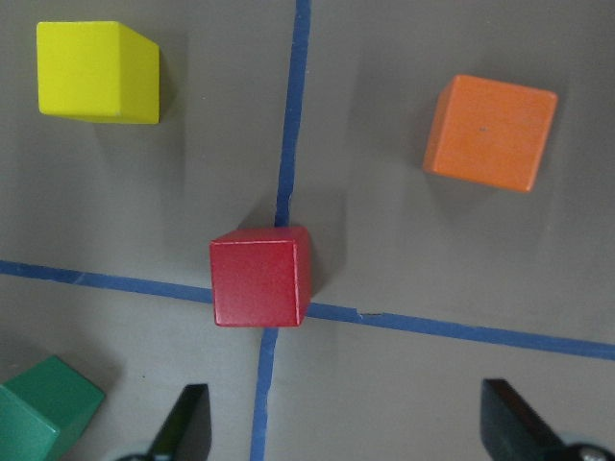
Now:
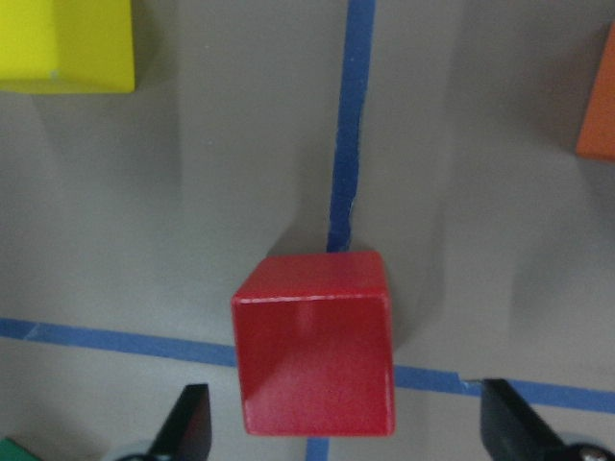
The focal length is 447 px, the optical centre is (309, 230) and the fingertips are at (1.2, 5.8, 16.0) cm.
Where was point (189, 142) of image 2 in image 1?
[190, 156]
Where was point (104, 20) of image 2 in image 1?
[144, 83]
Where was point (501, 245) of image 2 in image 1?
[381, 226]
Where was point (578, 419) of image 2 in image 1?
[433, 341]
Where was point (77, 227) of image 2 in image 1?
[115, 208]
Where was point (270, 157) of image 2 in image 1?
[240, 167]
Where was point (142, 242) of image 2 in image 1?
[157, 219]
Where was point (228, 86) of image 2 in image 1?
[216, 122]
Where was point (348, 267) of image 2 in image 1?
[284, 232]
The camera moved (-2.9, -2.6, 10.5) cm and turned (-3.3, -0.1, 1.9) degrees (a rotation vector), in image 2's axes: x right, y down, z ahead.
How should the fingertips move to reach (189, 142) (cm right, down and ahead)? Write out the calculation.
In image 1: (190, 156)
Lens distortion: small
Without the rotation = (190, 156) rotated by (3.3, 0.1, -1.9) degrees = (187, 133)
Shift in y = 133 - 142 = -9 px, too small to triangulate
Depth ~ 18.0 cm
Right of the camera = (x - centre x) * depth / focal length = (189 - 309) * 18.0 / 447 = -4.8 cm
Down from the camera = (y - centre y) * depth / focal length = (142 - 230) * 18.0 / 447 = -3.5 cm
Offset = (right, down, depth) - fingertips = (-4.8, -3.5, 18.0) - (1.2, 5.8, 16.0) = (-6.0, -9.3, 2.0) cm
Between the fingers? no
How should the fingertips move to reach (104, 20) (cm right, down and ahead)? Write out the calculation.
In image 1: (144, 83)
Lens distortion: small
Without the rotation = (144, 83) rotated by (3.3, 0.1, -1.9) degrees = (136, 60)
Shift in y = 60 - 20 = 40 px
Pixels from centre = 60 - 230 = -170 px
Depth = (focal length * move down - pixels from centre * move ahead) / shift = (447 * (-2.6) - (-170) * 10.5) / 40 = (-1162.2 - (-1785)) / 40 = 622.8 / 40 = 15.6 cm
Right of the camera = (x - centre x) * depth / focal length = (104 - 309) * 15.6 / 447 = -7.2 cm
Down from the camera = (y - centre y) * depth / focal length = (20 - 230) * 15.6 / 447 = -7.3 cm
Offset = (right, down, depth) - fingertips = (-7.2, -7.3, 15.6) - (1.2, 5.8, 16.0) = (-8.4, -13.1, -0.4) cm
Between the fingers? no
